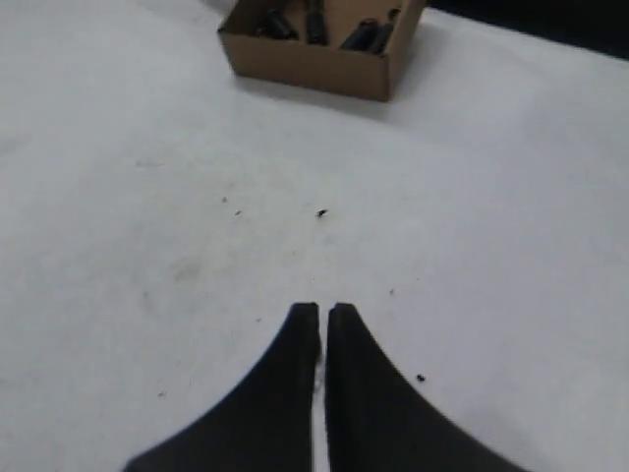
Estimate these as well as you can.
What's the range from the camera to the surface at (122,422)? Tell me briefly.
Looks like 9.9 inches.

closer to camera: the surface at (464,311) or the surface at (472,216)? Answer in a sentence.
Pretty sure it's the surface at (464,311).

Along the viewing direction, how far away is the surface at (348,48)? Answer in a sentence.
It's 16.8 inches away.

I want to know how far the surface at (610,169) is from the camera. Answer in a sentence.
The camera is 13.8 inches from the surface at (610,169).

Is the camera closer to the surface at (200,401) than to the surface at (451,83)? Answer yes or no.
Yes.

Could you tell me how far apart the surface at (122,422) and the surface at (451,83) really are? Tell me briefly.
Roughly 14.4 inches.

